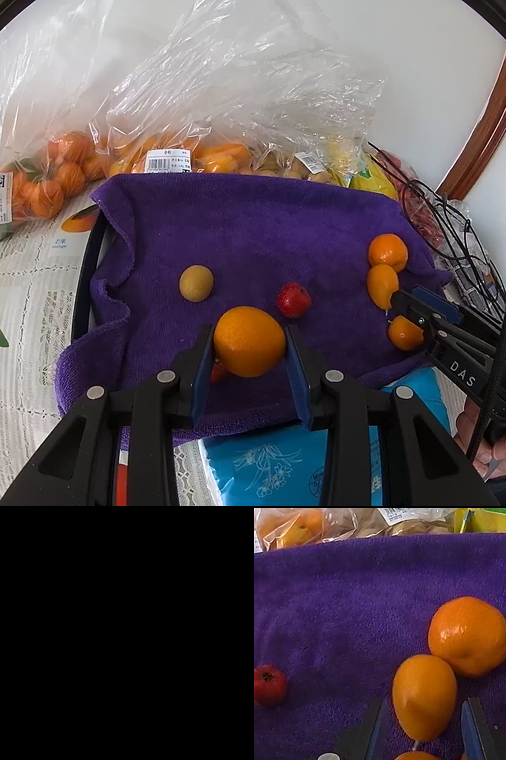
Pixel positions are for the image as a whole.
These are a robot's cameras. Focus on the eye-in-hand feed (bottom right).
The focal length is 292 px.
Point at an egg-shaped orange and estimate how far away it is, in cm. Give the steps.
Location: (424, 689)
Endpoints: (424, 655), (424, 742)
Span in the image = 742 − 655 = 87 px
Real span ≈ 4.3 cm
Distance = focal length × real span ÷ span in the image = 292 × 4.3 ÷ 87 = 14.4 cm
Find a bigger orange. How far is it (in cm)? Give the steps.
Location: (468, 636)
Endpoints: (436, 610), (503, 661)
Span in the image = √((503 − 436)² + (661 − 610)²) = 84 px
Real span ≈ 4.4 cm
Distance = focal length × real span ÷ span in the image = 292 × 4.4 ÷ 84 = 15.3 cm
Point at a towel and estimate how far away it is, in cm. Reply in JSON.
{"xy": [349, 594], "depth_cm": 22.8}
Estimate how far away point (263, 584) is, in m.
0.246
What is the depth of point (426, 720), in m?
0.131
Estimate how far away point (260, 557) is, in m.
0.238
